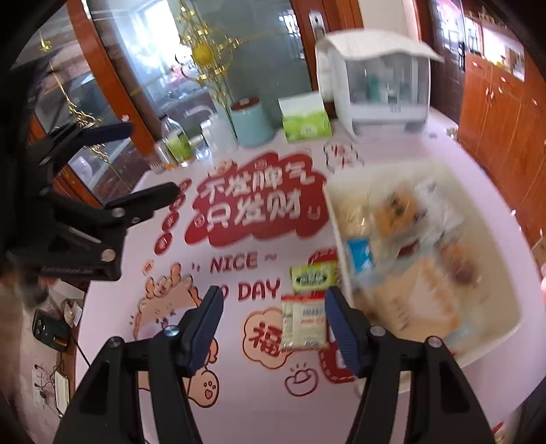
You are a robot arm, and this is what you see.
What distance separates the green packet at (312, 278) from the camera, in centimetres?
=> 29.0
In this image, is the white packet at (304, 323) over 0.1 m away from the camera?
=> yes
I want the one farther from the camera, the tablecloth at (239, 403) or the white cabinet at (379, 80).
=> white cabinet
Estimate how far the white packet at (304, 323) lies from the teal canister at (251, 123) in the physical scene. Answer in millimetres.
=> 512
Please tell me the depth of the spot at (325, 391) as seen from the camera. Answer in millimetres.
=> 208
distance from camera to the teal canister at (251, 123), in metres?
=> 0.520
